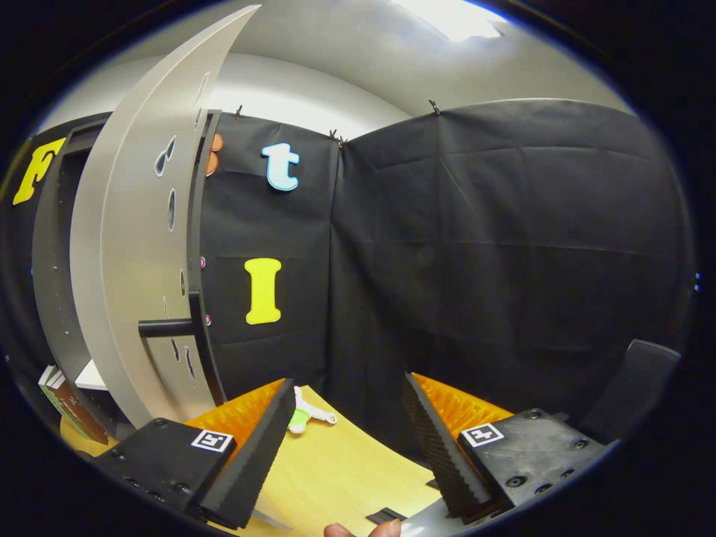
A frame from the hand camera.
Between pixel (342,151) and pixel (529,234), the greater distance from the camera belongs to pixel (342,151).
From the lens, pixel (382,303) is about 97.1 centimeters away.
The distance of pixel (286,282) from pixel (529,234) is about 96.7 centimeters.
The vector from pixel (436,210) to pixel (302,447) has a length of 92.8 centimeters.
